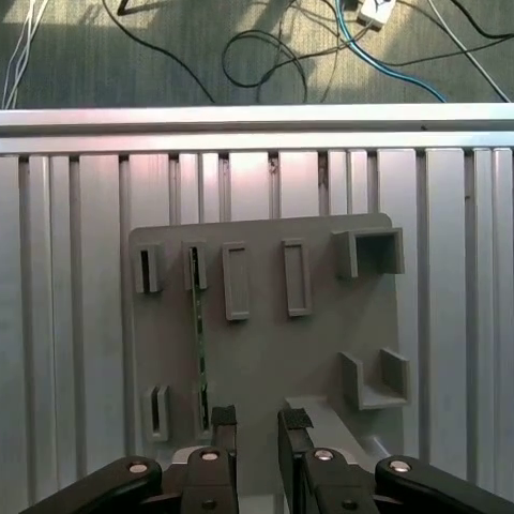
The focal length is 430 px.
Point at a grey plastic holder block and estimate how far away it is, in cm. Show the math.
Location: (298, 277)
Endpoints: (295, 239), (300, 316)
Span in pixels = √((300 - 295)² + (316 - 239)²) = 77 px
Real span ≈ 5.8 cm
Depth = focal length · real span / span in pixels = 430 · 5.8 / 77 = 32.4 cm
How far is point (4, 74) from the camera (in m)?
1.160
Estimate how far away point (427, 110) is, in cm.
33.7
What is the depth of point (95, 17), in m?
1.159
